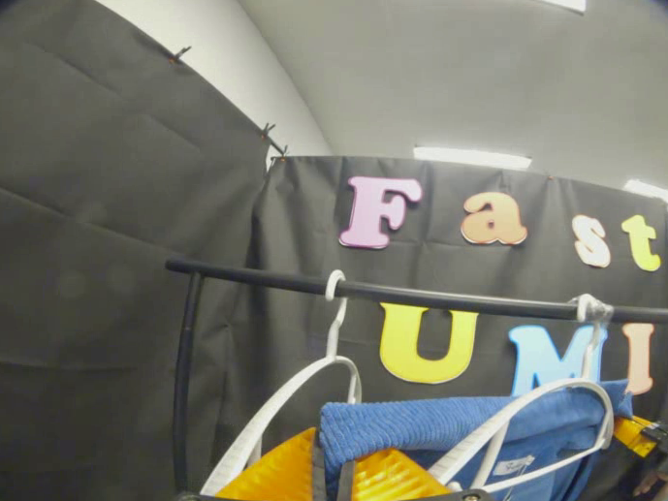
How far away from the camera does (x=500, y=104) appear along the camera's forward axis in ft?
6.09

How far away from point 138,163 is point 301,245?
0.61 m

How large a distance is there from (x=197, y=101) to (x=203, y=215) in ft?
1.58

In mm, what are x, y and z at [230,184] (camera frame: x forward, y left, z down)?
(1066, 377, -278)

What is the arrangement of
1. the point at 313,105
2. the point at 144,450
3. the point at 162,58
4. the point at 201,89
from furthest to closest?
the point at 313,105, the point at 201,89, the point at 162,58, the point at 144,450

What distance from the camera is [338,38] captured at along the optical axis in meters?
1.61

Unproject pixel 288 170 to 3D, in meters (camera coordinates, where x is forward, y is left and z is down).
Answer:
(1.229, 0.186, -0.379)

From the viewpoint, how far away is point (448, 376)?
2.582 feet

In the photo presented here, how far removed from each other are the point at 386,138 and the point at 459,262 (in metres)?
2.17

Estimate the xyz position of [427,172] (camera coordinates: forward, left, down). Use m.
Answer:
(1.132, -0.362, -0.349)

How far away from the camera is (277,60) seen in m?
1.74

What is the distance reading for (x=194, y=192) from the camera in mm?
903

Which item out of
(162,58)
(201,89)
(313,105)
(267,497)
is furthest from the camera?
(313,105)

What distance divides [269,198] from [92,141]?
69.8 cm

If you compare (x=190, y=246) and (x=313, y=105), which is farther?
(x=313, y=105)

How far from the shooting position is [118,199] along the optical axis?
63.9cm

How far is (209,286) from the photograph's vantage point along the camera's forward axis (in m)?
0.89

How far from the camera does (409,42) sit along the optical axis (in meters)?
1.54

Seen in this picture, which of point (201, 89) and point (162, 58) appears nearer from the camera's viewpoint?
point (162, 58)

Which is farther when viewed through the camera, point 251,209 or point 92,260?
point 251,209

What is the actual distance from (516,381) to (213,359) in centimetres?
92.6

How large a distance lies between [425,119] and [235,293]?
7.456ft

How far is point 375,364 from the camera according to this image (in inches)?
33.04
